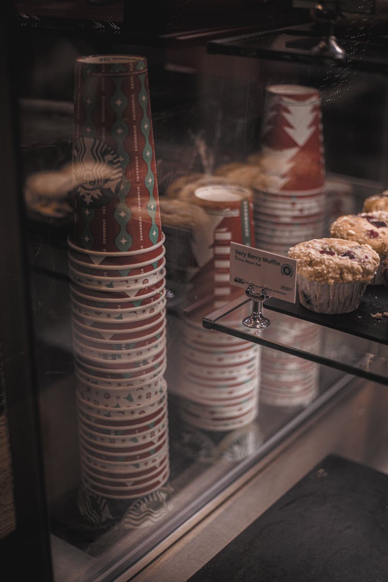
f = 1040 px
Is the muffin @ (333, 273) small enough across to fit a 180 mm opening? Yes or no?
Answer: Yes
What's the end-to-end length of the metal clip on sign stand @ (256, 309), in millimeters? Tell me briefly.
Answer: 43 mm end to end.
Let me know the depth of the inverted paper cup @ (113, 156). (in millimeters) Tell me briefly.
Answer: About 871 mm.
